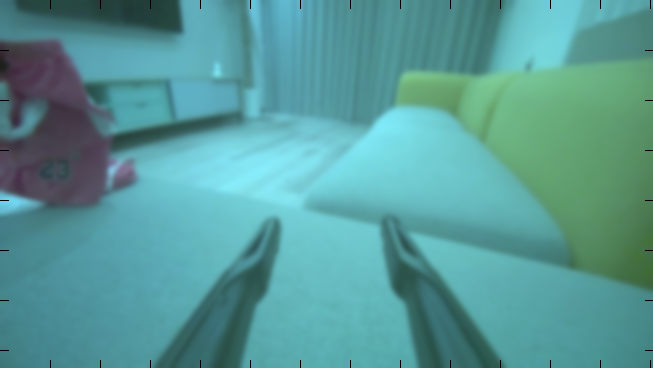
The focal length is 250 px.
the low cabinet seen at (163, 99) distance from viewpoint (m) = 2.027
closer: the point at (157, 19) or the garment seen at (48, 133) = garment seen at (48, 133)
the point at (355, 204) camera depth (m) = 0.541
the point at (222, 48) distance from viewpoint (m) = 2.943
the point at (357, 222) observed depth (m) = 0.419
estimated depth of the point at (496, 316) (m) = 0.233
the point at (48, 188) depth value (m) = 0.347
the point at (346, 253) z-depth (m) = 0.305
